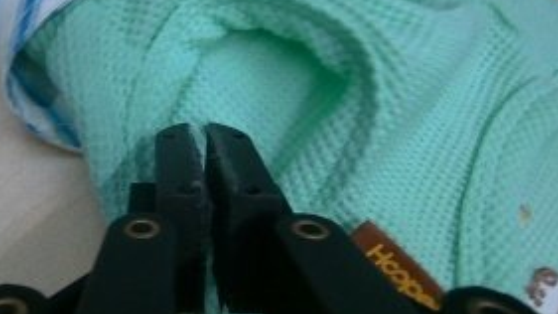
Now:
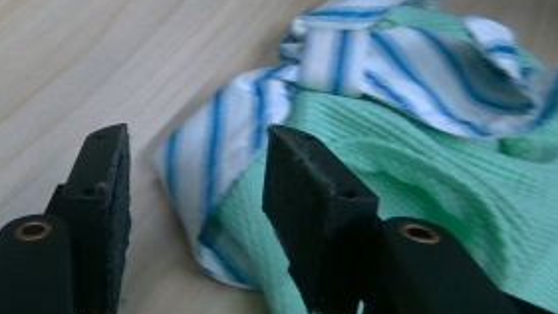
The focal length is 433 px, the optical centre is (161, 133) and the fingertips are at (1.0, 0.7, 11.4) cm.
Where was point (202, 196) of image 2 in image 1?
[15, 29]
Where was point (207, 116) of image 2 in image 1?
out of view
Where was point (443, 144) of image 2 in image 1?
out of view
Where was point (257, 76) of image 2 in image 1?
out of view
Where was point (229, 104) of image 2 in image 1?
out of view
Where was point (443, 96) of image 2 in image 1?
out of view
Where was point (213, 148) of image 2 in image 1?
out of view
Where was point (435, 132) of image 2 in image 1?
out of view
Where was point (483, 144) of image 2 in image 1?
out of view
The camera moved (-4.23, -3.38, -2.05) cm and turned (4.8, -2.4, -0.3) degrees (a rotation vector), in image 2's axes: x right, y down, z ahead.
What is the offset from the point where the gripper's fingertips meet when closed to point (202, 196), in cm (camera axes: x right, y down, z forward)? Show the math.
Same point in image 1: (15, 29)
Lens distortion: small
Corrected for the turn = (15, 29) rotated by (-4.8, 2.4, 0.3) degrees = (38, 67)
Parallax in x = 38 − 202 = -164 px
Pixels from centre = 38 − 161 = -123 px
Depth = (focal length × move right − pixels from centre × move ahead) / parallax = (433 × (-4.23) − (-123) × (-2.05)) / (-164) = (-1831.59 − 252.15) / (-164) = -2083.74 / (-164) = 12.7 cm
Right of the camera = (x − centre x) × depth / focal length = (202 − 161) × 12.7 / 433 = 1.2 cm
Down from the camera = (y − centre y) × depth / focal length = (196 − 133) × 12.7 / 433 = 1.8 cm
Offset = (right, down, depth) − fingertips = (1.2, 1.8, 12.7) − (1.0, 0.7, 11.4) = (0.2, 1.1, 1.3) cm
Between the fingers? maybe
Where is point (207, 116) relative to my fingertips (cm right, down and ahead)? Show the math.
Same point in image 1: out of view, so can't triangulate
Depth ≈ 14.0 cm
Right of the camera = (x − centre x) × depth / focal length = (207 − 161) × 14.0 / 433 = 1.5 cm
Down from the camera = (y − centre y) × depth / focal length = (116 − 133) × 14.0 / 433 = -0.5 cm
Offset = (right, down, depth) − fingertips = (1.5, -0.5, 14.0) − (1.0, 0.7, 11.4) = (0.5, -1.2, 2.6) cm
Between the fingers? no
